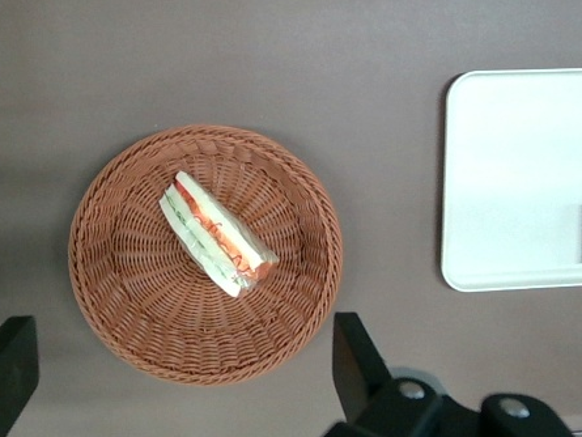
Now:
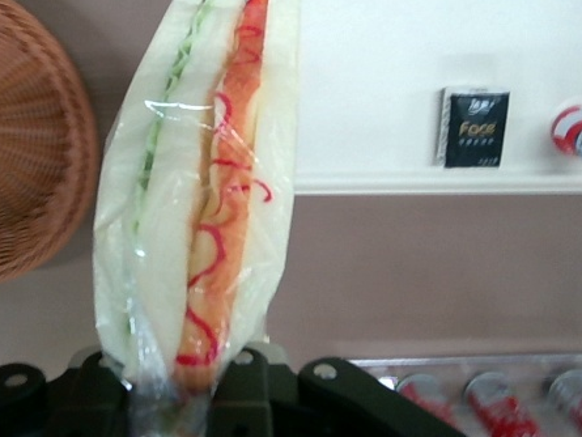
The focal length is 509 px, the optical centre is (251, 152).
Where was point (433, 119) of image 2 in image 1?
[581, 227]
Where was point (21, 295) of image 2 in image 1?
[239, 391]
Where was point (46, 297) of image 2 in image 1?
[261, 392]
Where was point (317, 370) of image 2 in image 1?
on the gripper
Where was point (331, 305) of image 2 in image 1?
[501, 386]
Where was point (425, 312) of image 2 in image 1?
[579, 388]
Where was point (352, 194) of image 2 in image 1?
[519, 288]
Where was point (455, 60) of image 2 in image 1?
out of view
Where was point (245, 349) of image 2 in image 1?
on the gripper
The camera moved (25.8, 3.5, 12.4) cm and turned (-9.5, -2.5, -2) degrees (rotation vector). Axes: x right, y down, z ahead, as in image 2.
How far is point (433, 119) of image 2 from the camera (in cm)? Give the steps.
In image 1: (581, 227)
Lens distortion: small
Corrected for the turn = (581, 227) rotated by (9.5, 2.5, 2) degrees = (608, 155)
Shift in x = 608 - 433 = 175 px
Pixels from centre = 608 - 251 = 357 px
Depth = (focal length · move right - pixels from centre · move ahead) / shift = (509 · 25.8 - 357 · 12.4) / 175 = (13132.2 - 4426.8) / 175 = 8705.4 / 175 = 49.7 cm
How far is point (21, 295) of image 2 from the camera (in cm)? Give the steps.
In image 1: (239, 391)
Lens distortion: small
Corrected for the turn = (239, 391) rotated by (9.5, 2.5, 2) degrees = (255, 294)
Shift in x = 255 - 21 = 234 px
Pixels from centre = 255 - 251 = 4 px
Depth = (focal length · move right - pixels from centre · move ahead) / shift = (509 · 25.8 - 4 · 12.4) / 234 = (13132.2 - 49.6) / 234 = 13082.6 / 234 = 55.9 cm
